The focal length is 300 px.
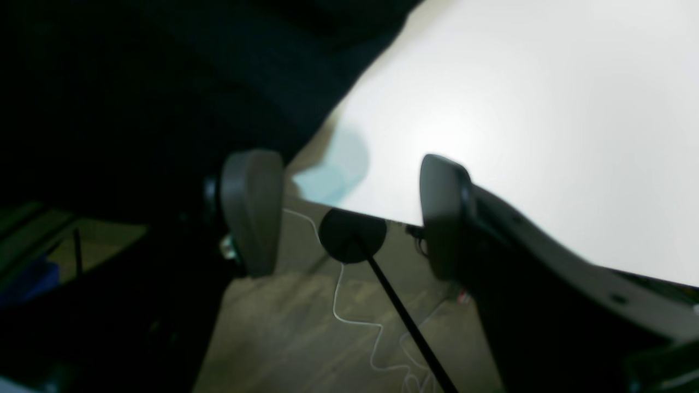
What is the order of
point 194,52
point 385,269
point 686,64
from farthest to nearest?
1. point 385,269
2. point 686,64
3. point 194,52

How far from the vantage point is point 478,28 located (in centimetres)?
12.3

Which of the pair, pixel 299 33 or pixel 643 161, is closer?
pixel 299 33

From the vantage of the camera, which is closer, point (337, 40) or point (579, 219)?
point (337, 40)

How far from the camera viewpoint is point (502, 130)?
14.3 cm

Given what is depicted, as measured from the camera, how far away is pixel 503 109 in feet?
0.46

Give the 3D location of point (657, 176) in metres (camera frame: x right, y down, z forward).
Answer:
(0.188, -0.013, 0.181)

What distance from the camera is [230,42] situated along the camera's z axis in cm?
11.5

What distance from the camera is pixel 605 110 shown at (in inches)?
6.07

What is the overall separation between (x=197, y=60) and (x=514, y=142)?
0.14m

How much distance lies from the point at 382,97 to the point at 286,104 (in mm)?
40

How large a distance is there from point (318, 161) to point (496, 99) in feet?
0.28

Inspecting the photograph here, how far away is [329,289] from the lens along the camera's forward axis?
102.8cm

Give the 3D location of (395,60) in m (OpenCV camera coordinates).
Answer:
(0.018, -0.055, 0.120)

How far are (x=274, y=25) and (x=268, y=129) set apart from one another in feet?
0.13

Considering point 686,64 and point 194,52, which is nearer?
point 194,52

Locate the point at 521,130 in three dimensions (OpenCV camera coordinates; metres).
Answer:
(0.084, -0.032, 0.146)

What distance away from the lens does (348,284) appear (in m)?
1.04

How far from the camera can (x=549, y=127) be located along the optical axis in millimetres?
149

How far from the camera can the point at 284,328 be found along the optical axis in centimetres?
102.3

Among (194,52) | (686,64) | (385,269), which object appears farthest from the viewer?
(385,269)

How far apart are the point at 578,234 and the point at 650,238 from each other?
0.07 metres

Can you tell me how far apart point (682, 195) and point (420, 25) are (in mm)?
217
